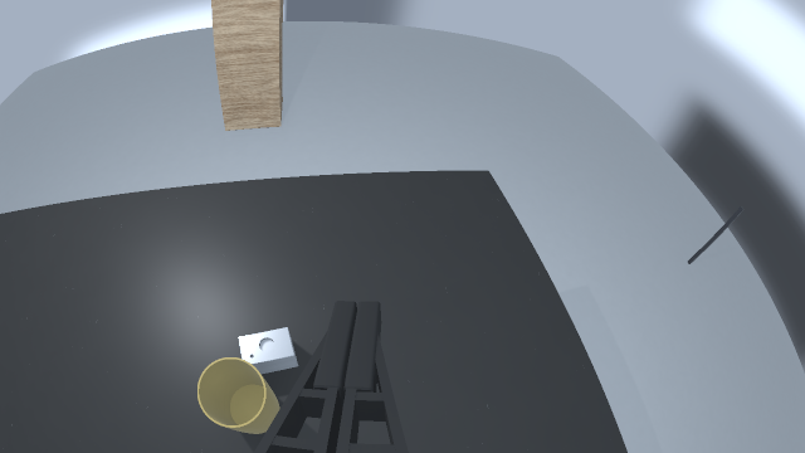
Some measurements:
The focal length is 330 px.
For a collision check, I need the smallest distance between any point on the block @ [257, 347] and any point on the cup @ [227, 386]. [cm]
~1 cm
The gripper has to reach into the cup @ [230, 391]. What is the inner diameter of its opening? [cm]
~7 cm
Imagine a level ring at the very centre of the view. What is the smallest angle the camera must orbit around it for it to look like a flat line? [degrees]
~48 deg
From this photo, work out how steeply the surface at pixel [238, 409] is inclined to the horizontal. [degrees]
~1 deg
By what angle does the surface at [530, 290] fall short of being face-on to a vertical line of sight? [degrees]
~0 deg
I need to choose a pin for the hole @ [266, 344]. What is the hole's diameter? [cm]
~2 cm
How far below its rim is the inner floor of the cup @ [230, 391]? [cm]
~10 cm
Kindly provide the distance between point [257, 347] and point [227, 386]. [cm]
~6 cm
